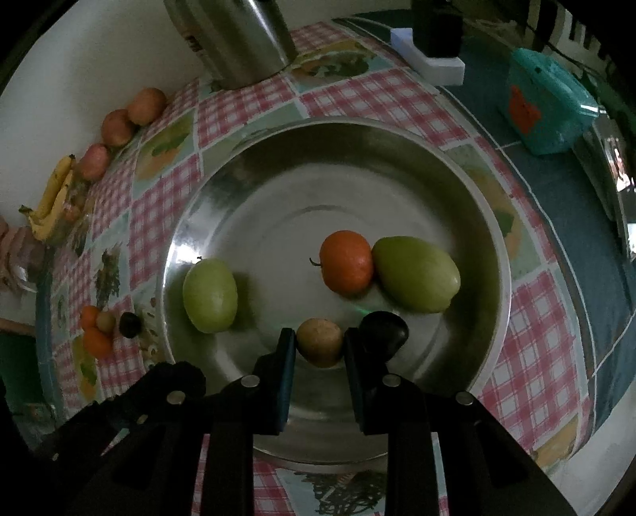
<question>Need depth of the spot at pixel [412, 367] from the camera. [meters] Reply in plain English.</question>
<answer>The spot at pixel [412, 367] appears at a camera distance of 0.135 meters.</answer>
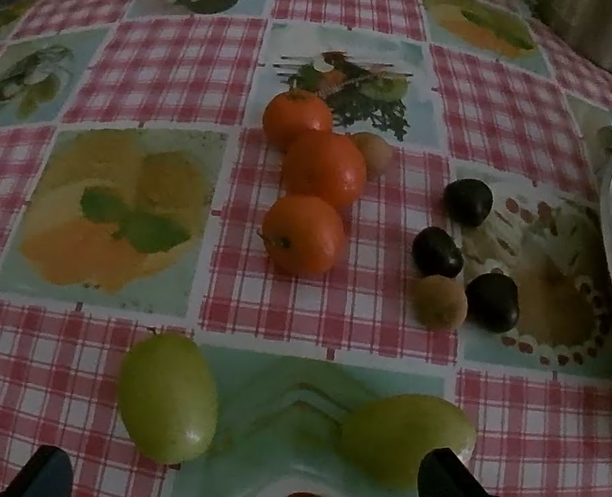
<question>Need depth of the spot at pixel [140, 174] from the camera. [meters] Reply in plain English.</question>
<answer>The spot at pixel [140, 174] appears at a camera distance of 0.221 meters.</answer>
